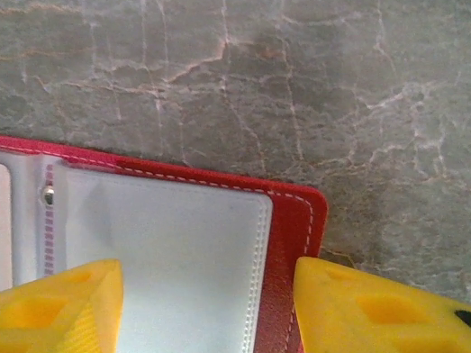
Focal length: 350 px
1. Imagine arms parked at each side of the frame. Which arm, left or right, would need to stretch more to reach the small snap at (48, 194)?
Right
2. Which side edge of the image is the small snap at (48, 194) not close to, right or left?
Right
